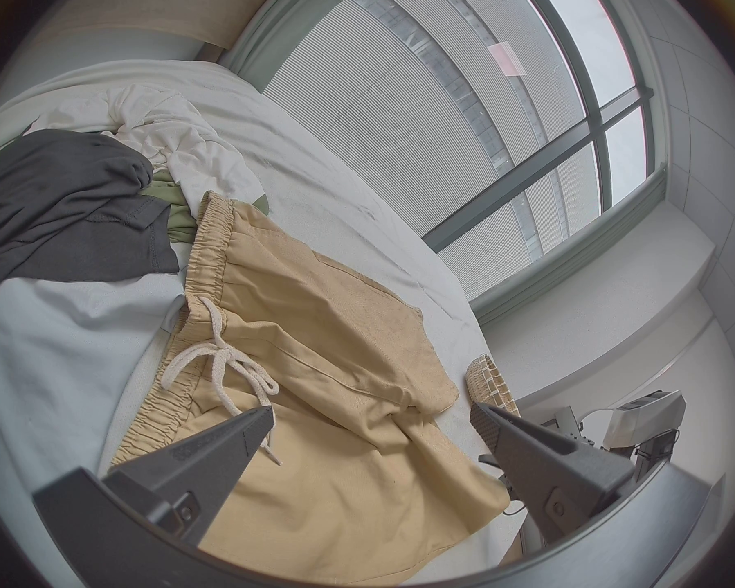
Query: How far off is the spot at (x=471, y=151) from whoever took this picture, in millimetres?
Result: 1051
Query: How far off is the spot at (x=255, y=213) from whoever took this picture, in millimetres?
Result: 230
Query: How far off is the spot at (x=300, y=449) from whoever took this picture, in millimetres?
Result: 152
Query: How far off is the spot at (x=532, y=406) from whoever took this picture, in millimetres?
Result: 1723
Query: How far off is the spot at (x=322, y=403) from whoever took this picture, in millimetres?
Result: 168
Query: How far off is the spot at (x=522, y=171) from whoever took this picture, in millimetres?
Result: 1063
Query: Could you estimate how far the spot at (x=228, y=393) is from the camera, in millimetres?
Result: 129
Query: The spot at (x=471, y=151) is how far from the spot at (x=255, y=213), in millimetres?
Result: 1349
